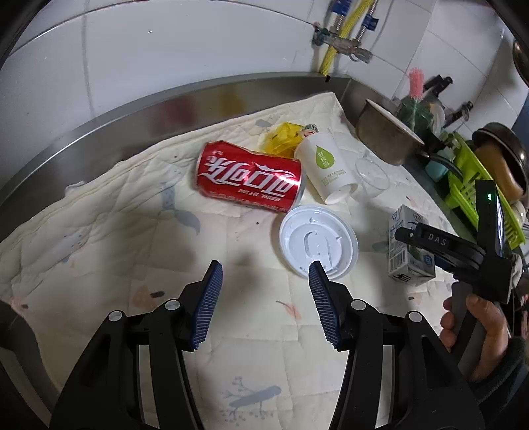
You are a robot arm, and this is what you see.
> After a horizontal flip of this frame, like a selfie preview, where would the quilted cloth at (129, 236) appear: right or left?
right
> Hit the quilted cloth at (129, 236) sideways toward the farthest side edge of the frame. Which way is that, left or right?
right
